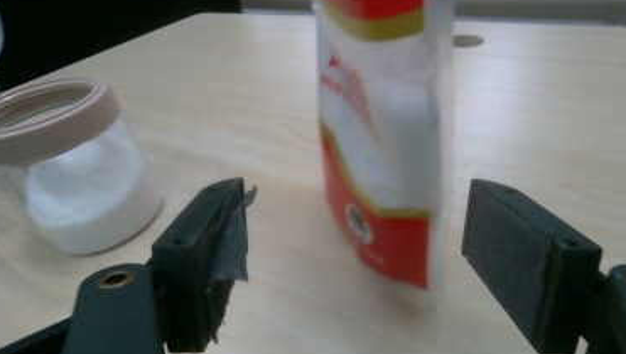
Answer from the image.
Tell me the distance from the viewpoint to point (252, 44). Give it in centimetres.
53.0 centimeters

Which of point (203, 64) and point (378, 127) is at the front, depth-wise?
Point (378, 127)

camera to point (464, 176) distance pls
Give it in centimetres.
25.6 centimeters

In the actual world, point (282, 351) is how far from point (203, 64) (centimetres)?
41.6 centimeters

